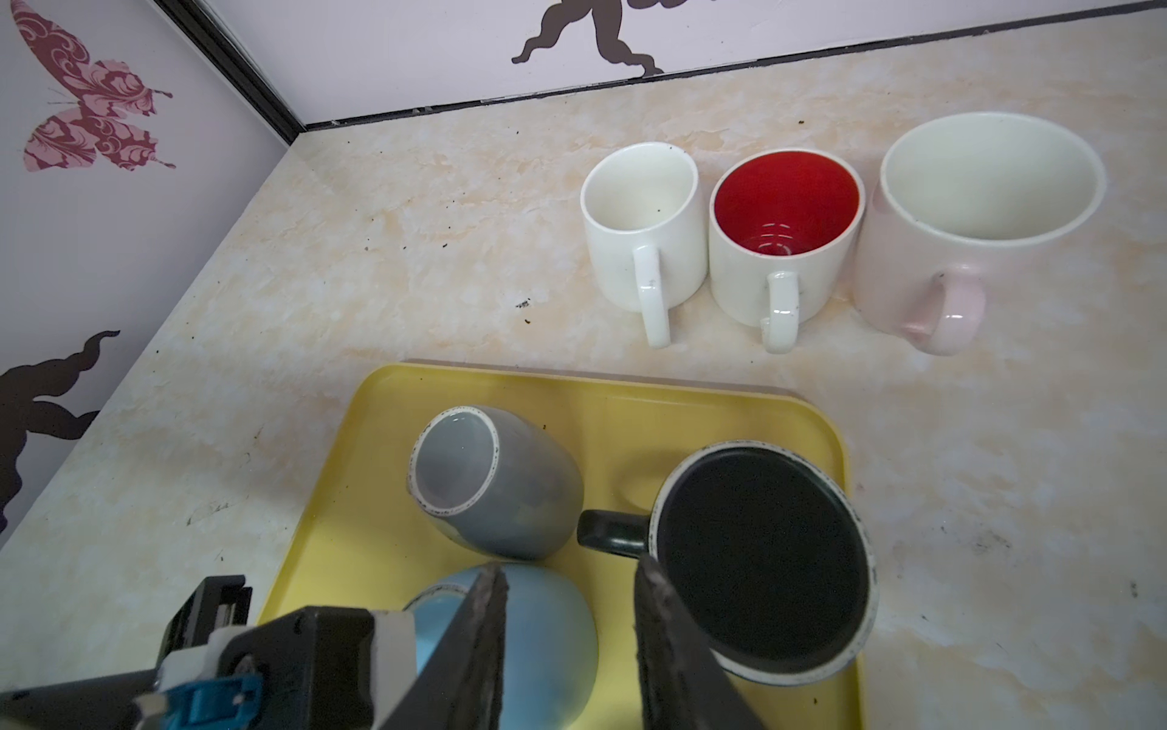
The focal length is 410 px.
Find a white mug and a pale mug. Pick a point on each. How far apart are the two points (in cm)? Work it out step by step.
White mug: pixel (642, 206), depth ≈ 34.2 cm
Pale mug: pixel (991, 180), depth ≈ 22.2 cm
Difference across the image ≈ 17.2 cm
Depth difference = 34.2 - 22.2 = 12.0 cm
Distance = √(difference across the image² + depth difference²) = √(17.2² + 12.0²) = 21.0 cm
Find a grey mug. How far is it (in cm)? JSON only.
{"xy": [496, 485], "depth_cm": 19.7}
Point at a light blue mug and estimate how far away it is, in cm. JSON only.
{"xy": [553, 650], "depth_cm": 19.1}
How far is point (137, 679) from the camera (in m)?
0.144
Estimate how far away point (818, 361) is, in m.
0.278
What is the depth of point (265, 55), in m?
0.631
